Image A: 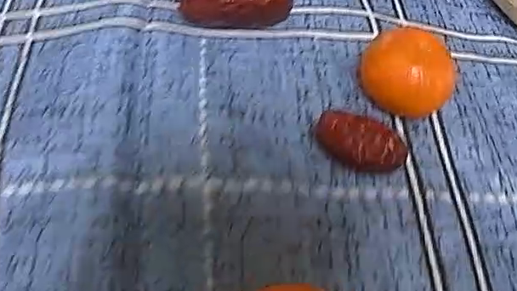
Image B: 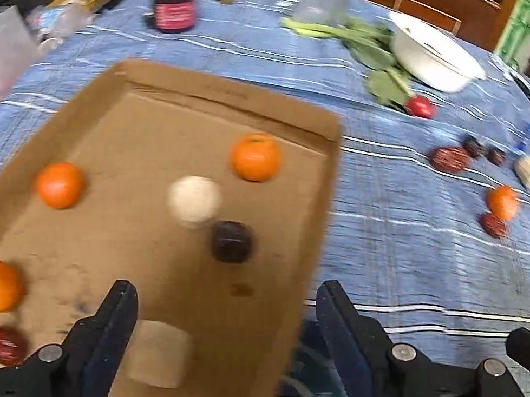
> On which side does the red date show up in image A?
right
